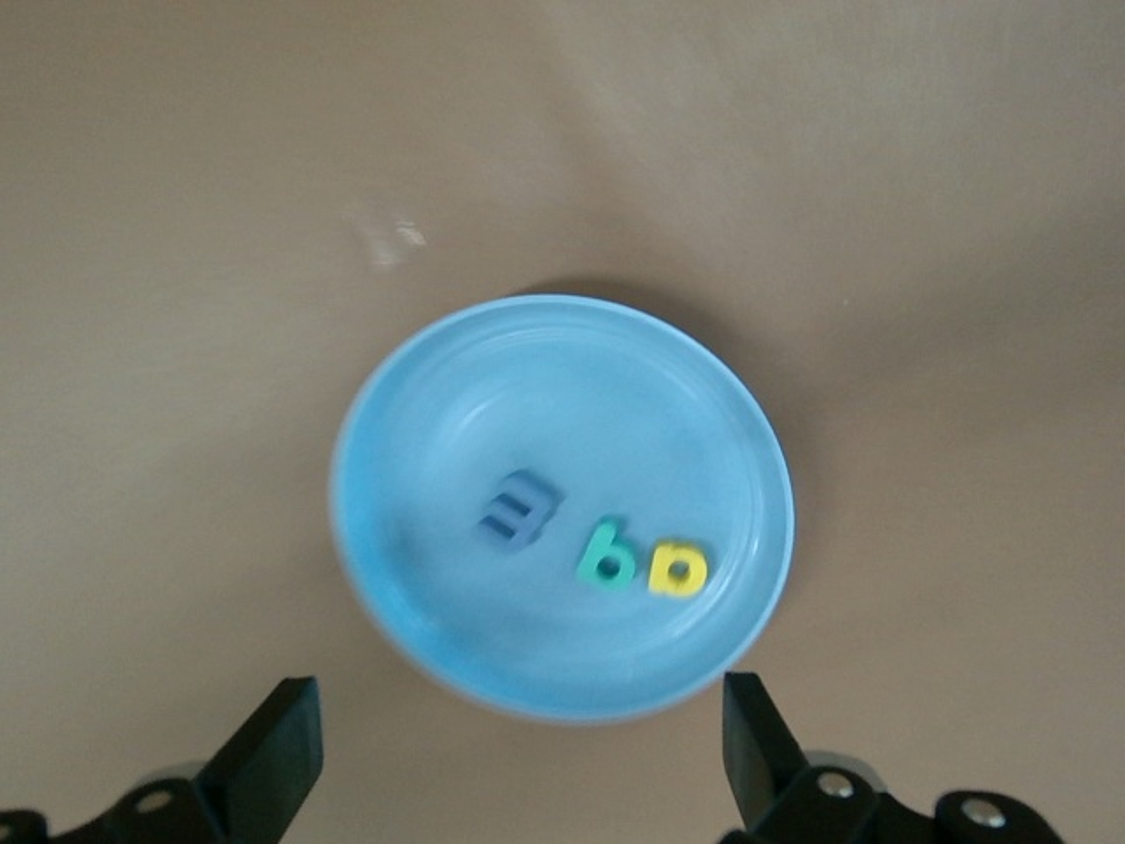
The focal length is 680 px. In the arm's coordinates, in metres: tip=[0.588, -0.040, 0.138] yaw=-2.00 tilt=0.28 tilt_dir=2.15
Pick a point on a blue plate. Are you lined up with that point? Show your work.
Blue plate: at (565, 496)
Going straight down, the gripper lands at: (593, 466)
Gap right in the image ~ -0.013 m
Gap up in the image ~ -0.015 m
Image right, in the arm's axes = (cos(yaw), sin(yaw)) = (cos(-2.00), sin(-2.00)) = (-0.416, -0.909)
Image up, in the arm's axes = (-sin(yaw), cos(yaw)) = (0.909, -0.416)
Move = gap right * image right + gap up * image up = -0.013 * (-0.416, -0.909) + (-0.015) * (0.909, -0.416) = (-0.008, 0.018) m
Goal = tip + move = (0.588, -0.040) + (-0.008, 0.018) = (0.580, -0.022) m
Length of the move = sqrt((-0.008)**2 + 0.018**2) = 0.01970 m
Lined up (within 0.02 m)? 0.01970 < 0.02, so yes
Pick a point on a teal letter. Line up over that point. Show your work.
Teal letter: at (607, 563)
Going straight down, the gripper lands at: (593, 466)
Gap right in the image ~ 0.006 m
Gap up in the image ~ -0.047 m
Image right, in the arm's axes = (cos(yaw), sin(yaw)) = (cos(-2.00), sin(-2.00)) = (-0.416, -0.909)
Image up, in the arm's axes = (-sin(yaw), cos(yaw)) = (0.909, -0.416)
Move = gap right * image right + gap up * image up = 0.006 * (-0.416, -0.909) + (-0.047) * (0.909, -0.416) = (-0.045, 0.014) m
Goal = tip + move = (0.588, -0.040) + (-0.045, 0.014) = (0.543, -0.026) m
Length of the move = sqrt((-0.045)**2 + 0.014**2) = 0.047 m
Lined up before moving (within 0.02 m)? 0.047 >= 0.02, so no
